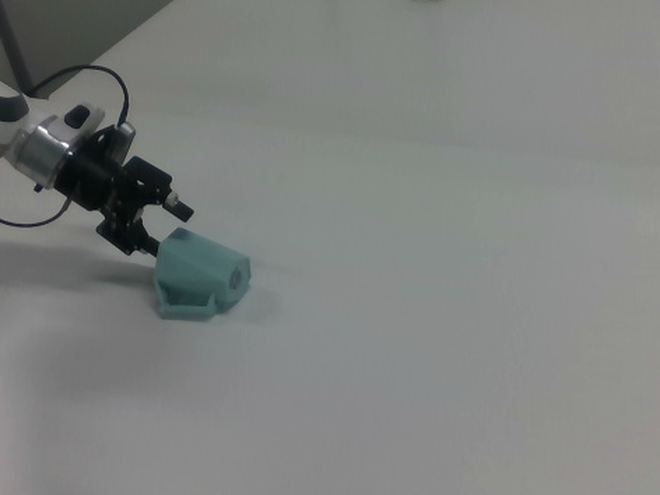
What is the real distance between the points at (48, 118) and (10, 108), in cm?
8.5
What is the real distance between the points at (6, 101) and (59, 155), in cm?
10.0
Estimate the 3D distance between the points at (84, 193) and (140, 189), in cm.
7.1
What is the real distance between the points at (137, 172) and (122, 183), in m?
0.034
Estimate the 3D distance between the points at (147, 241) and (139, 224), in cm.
2.5
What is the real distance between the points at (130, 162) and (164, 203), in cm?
6.6
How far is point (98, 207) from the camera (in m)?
1.131
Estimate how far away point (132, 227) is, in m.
1.134
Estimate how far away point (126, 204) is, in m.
1.104
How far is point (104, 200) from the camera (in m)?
1.116
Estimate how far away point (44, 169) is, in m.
1.079
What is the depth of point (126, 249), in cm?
115.2
